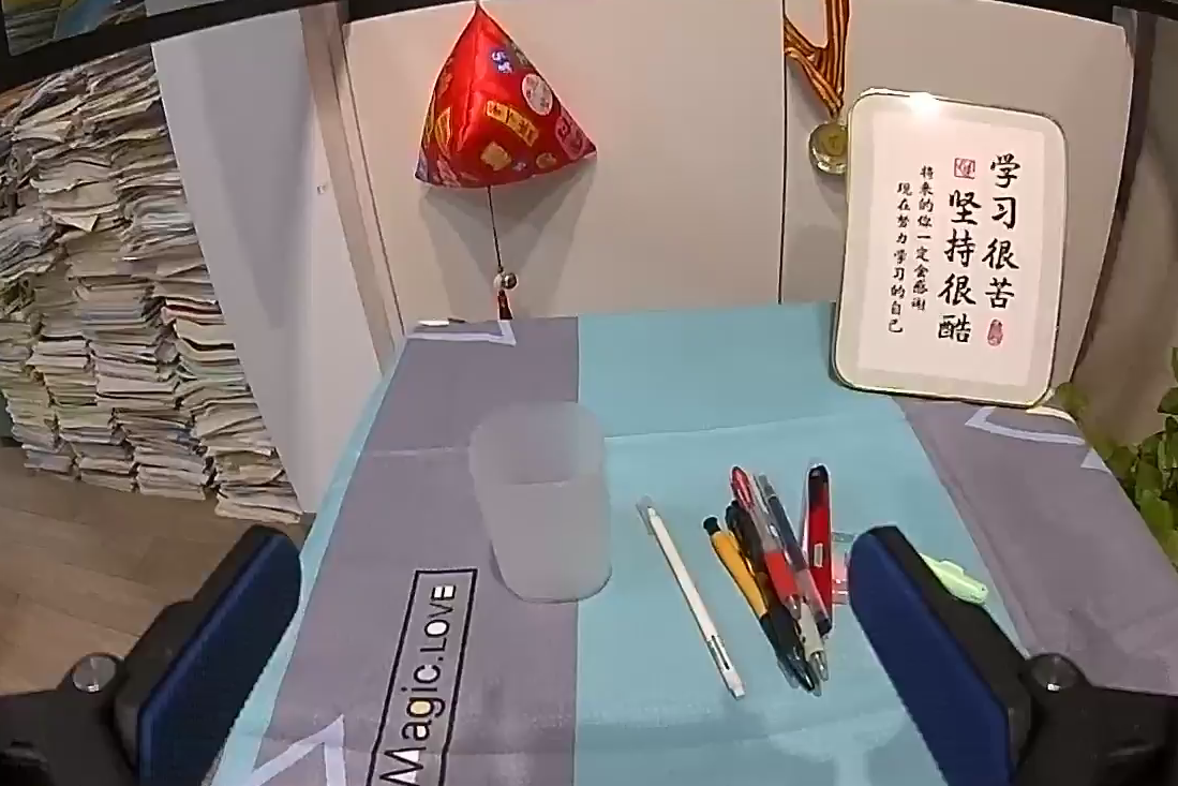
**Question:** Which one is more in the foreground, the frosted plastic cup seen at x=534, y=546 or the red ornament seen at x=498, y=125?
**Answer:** The frosted plastic cup.

